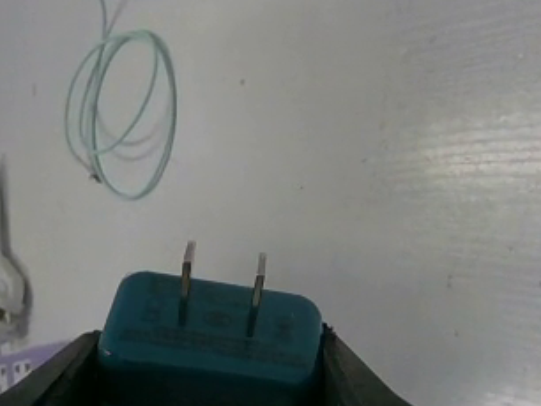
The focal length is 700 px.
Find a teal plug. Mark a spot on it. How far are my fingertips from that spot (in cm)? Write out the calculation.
Where the fingertips would meet: pixel (208, 349), depth ≈ 14.9 cm
Teal plug: pixel (209, 362), depth ≈ 12.3 cm
Ahead = object depth - fingertip depth = 12.3 - 14.9 = -2.6 cm
Right of the fingertips ≈ 0.1 cm
Down from the fingertips ≈ -0.1 cm
Straight-line distance = √(ahead² + right² + down²) = √((-2.6)² + 0.1² + (-0.1)²) = 2.6 cm
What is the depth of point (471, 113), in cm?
28.4
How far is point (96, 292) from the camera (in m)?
0.519
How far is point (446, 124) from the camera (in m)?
0.292
